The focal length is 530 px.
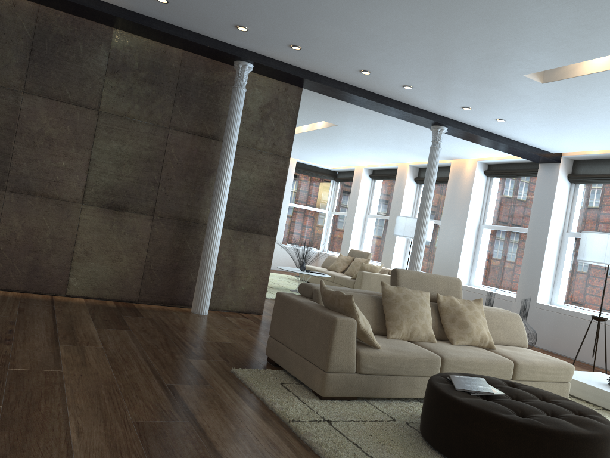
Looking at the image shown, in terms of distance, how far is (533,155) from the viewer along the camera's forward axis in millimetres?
8095

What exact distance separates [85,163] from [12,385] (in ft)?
10.5

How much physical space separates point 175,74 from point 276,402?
13.3 ft

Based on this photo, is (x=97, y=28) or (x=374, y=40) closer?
(x=374, y=40)

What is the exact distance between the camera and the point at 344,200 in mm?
14618

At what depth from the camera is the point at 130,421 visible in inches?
107

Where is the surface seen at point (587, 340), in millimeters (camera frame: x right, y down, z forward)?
(3969, 1563, 7433)

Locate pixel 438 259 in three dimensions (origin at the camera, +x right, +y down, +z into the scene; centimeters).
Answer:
(262, 59, 1037)

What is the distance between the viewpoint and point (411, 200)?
11798 mm

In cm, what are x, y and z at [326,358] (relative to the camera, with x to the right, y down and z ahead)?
(14, 87, 356)

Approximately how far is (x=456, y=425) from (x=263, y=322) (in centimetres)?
352

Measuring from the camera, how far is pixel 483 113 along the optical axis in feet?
22.0

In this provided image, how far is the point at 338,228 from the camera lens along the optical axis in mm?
14595

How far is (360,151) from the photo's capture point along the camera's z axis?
11024 mm

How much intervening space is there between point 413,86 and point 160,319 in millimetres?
3803

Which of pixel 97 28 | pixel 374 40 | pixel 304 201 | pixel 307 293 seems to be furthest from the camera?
pixel 304 201

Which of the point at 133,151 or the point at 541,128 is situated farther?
the point at 541,128

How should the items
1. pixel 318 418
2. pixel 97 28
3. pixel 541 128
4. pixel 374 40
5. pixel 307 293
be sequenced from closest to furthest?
pixel 318 418, pixel 307 293, pixel 374 40, pixel 97 28, pixel 541 128

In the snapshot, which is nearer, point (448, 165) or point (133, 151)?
point (133, 151)

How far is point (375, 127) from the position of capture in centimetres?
856

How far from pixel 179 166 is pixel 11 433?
13.3 feet

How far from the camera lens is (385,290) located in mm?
4439

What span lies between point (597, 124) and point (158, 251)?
212 inches
